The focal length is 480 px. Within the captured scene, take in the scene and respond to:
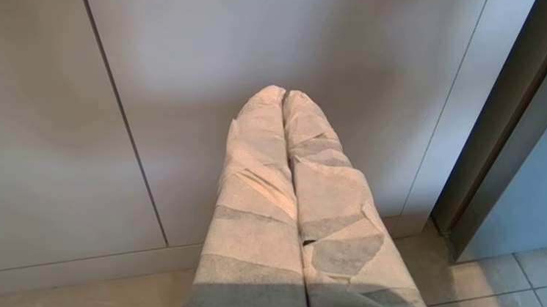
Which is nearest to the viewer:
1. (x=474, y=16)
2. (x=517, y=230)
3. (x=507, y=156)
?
(x=474, y=16)

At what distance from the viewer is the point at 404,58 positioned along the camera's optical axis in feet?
2.062

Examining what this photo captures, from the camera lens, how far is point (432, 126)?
2.514 ft

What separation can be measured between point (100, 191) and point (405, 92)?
1.535ft

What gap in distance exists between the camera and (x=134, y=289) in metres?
0.983

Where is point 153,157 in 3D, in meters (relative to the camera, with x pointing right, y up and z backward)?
(-0.175, -0.006, -0.678)

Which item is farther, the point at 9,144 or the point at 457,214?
the point at 457,214

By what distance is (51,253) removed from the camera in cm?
83.6

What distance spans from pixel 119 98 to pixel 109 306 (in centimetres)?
56.0

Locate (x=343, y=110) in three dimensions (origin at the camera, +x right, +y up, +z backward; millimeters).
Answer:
(94, 62, -685)

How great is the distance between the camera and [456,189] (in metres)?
0.943

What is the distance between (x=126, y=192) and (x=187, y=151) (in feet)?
0.428

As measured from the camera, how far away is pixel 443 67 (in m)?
0.660

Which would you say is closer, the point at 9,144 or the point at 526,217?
the point at 9,144

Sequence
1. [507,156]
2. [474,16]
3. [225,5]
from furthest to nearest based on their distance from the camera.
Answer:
[507,156] > [474,16] > [225,5]

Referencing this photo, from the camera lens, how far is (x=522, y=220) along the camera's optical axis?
914 millimetres

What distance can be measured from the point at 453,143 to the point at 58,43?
0.623 m

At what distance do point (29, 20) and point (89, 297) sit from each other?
67.9 cm

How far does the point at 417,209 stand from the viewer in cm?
98.2

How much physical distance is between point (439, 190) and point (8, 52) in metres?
0.765

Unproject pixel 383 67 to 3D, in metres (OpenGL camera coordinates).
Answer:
(0.138, 0.112, -0.632)

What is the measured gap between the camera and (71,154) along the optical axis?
0.632 metres

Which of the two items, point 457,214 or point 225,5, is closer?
point 225,5
